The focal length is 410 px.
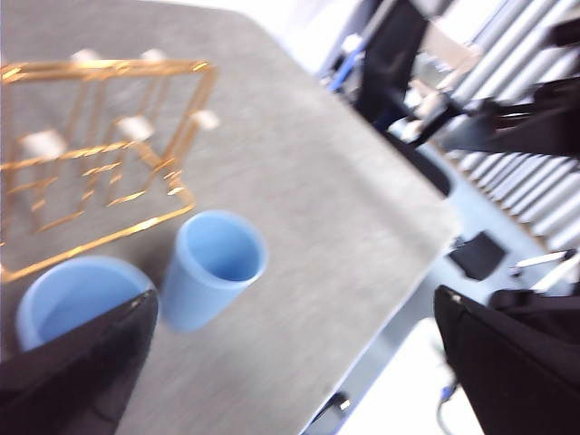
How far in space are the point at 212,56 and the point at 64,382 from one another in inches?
33.66

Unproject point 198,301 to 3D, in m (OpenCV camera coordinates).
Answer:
(-0.088, 0.075, 0.373)

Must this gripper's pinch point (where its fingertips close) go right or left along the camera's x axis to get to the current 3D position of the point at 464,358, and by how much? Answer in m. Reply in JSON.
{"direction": "right", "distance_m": 0.046}

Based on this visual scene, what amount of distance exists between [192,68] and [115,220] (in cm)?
19.1

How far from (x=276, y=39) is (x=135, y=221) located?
2.588ft

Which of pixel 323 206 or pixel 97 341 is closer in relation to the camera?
pixel 97 341

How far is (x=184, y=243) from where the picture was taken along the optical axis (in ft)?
1.199

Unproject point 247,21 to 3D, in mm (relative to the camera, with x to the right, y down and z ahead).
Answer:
(-127, -510, 1071)

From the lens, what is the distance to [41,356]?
0.088 metres

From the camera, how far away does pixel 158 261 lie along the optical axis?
46.2cm

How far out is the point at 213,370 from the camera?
0.411 metres

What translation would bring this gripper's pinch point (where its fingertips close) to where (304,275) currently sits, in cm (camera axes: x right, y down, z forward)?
(1.1, 5.2, 42.8)

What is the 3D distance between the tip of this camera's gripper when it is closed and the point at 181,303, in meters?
0.279

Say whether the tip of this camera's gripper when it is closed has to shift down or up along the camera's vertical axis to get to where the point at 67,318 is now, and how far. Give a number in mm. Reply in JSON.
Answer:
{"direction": "down", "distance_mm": 52}

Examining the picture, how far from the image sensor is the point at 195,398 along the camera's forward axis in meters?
0.383

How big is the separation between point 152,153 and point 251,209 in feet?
0.517

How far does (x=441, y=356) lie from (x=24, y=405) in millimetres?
597

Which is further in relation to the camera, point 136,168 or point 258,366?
point 136,168

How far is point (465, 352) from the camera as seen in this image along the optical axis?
0.373 feet

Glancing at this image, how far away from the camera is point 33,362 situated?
0.280ft

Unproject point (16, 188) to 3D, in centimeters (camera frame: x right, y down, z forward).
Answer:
(-29.5, -3.2, 43.5)

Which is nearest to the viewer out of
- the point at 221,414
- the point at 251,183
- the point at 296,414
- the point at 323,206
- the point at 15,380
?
the point at 15,380

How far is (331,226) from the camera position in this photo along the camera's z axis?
2.191ft

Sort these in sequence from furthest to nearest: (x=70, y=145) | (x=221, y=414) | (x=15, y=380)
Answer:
(x=70, y=145) → (x=221, y=414) → (x=15, y=380)

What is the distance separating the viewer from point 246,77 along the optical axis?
2.841ft

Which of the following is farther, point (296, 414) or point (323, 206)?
point (323, 206)

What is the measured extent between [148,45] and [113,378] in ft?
2.530
